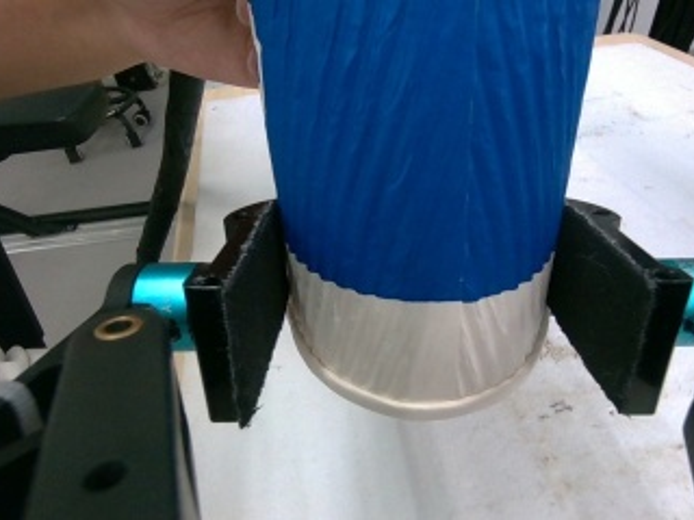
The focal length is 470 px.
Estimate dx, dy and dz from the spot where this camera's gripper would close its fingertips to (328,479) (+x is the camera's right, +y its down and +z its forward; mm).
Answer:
(-24, 81, 75)

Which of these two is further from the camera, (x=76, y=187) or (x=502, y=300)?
(x=76, y=187)

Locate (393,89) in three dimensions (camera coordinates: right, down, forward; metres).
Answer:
(0.007, -0.025, 0.070)

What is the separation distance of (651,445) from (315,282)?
171 millimetres

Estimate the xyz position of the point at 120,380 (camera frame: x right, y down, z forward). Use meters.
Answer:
(-0.029, 0.015, 0.062)

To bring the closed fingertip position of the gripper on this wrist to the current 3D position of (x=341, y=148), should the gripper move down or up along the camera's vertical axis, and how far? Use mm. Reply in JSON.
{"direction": "up", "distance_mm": 24}

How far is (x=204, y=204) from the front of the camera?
1.132 feet

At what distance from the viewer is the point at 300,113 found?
3.09 inches

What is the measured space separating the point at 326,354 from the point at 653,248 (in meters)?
0.252

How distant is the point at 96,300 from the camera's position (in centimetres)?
119.5

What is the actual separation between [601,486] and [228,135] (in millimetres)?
381

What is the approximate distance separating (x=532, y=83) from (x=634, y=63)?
21.13 inches

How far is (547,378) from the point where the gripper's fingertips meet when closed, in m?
0.132

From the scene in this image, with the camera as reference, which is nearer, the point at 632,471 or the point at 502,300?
the point at 502,300

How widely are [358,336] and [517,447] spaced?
13.1 cm

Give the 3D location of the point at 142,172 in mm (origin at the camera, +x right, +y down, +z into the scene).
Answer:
(-701, -303, 1671)

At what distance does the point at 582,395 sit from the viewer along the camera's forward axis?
7.90 inches

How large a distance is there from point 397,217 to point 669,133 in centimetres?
39.8

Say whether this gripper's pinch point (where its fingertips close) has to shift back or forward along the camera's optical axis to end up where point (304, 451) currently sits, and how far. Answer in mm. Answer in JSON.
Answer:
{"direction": "forward", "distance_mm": 85}

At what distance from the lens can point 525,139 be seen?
0.074 metres

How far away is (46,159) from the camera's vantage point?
71.19 inches

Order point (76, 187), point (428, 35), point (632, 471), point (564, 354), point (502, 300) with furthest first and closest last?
point (76, 187) → point (564, 354) → point (632, 471) → point (502, 300) → point (428, 35)

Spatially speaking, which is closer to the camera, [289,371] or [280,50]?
[280,50]

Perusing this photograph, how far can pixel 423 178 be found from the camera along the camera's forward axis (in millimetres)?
75

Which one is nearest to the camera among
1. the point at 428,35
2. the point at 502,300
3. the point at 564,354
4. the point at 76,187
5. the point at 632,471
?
the point at 428,35

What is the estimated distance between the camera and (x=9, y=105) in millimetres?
381

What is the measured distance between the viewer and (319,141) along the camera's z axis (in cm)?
7.8
